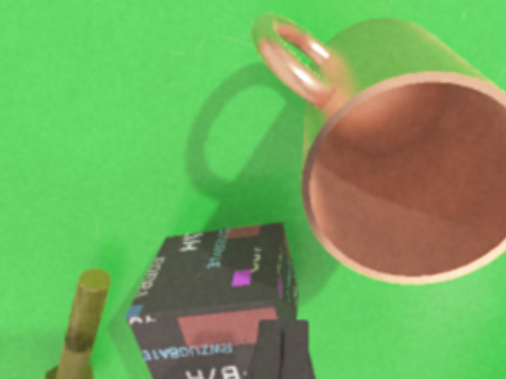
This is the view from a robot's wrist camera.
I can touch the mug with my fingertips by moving 6 centimetres right, 2 centimetres up and 12 centimetres forward.
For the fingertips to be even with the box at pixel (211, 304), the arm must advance 6 centimetres.
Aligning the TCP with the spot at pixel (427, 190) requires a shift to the right.
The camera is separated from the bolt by 30 centimetres.
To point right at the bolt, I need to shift 15 centimetres left and 12 centimetres down.
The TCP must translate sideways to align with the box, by 4 centimetres left.
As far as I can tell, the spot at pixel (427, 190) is 22 centimetres from the camera.
